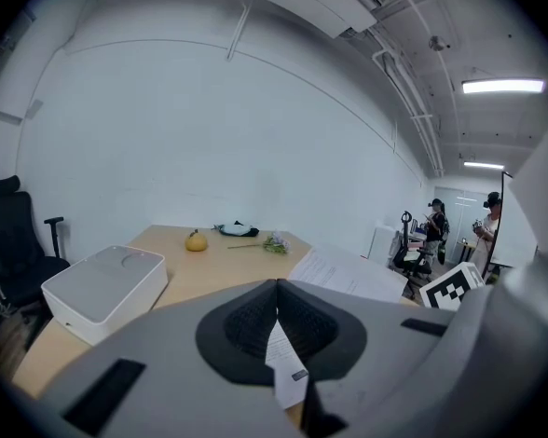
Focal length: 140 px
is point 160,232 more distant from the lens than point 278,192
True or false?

false

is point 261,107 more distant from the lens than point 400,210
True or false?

false

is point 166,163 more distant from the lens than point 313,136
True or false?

false

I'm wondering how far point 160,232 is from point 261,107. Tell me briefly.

About 42 inches.

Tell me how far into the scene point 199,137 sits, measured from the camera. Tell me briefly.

Close to 30 inches.

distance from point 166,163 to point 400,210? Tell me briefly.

approx 144 inches

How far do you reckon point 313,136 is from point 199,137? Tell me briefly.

37 inches

